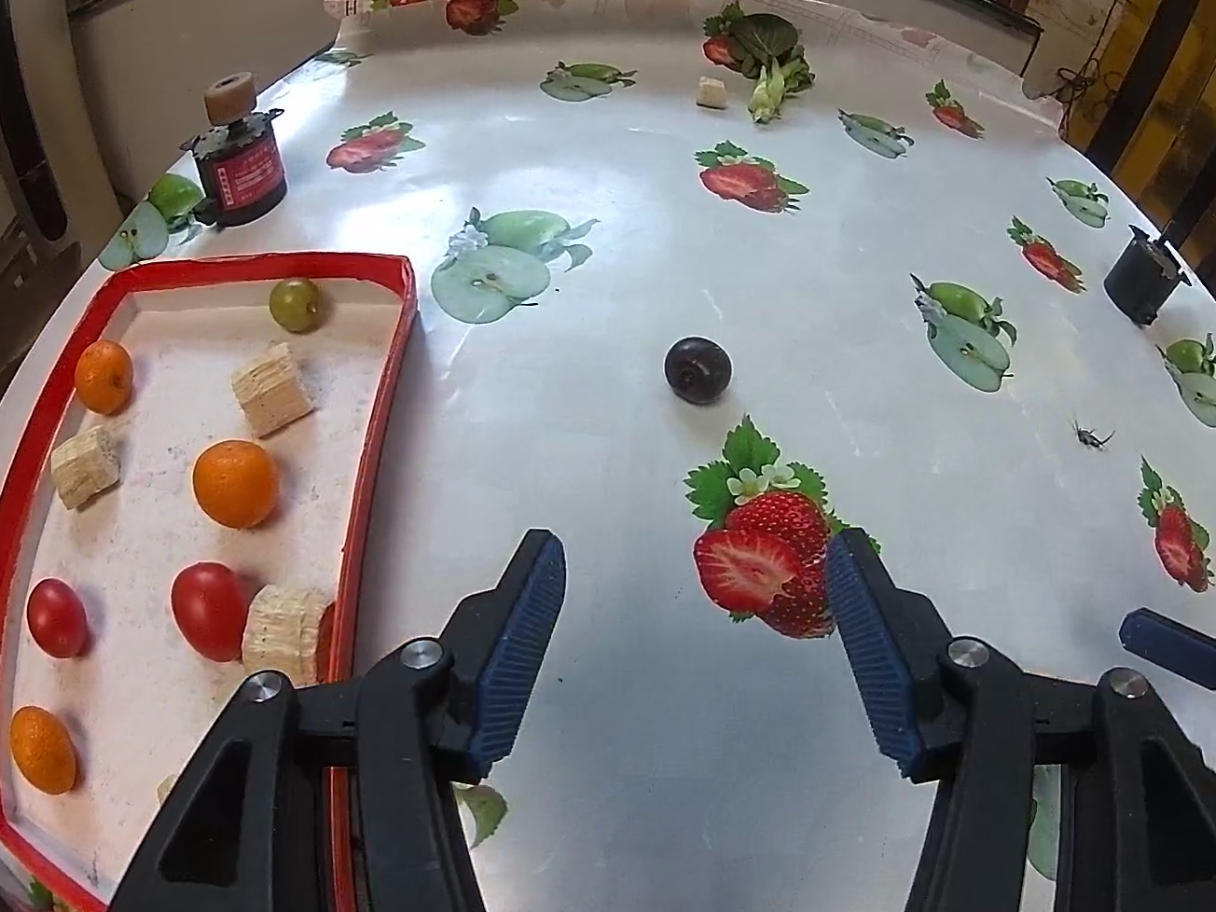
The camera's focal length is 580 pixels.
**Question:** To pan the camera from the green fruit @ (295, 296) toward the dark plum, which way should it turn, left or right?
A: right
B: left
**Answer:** A

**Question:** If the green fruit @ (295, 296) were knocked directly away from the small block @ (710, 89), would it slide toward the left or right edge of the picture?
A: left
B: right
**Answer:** A

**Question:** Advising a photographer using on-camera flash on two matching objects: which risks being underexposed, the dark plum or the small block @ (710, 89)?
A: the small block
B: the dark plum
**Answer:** A

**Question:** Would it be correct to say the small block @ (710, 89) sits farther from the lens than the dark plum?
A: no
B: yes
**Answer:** B

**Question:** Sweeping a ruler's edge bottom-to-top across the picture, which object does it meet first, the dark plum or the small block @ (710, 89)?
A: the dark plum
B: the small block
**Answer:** A

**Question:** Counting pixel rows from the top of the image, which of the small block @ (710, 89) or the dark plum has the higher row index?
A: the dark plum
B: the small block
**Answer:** A

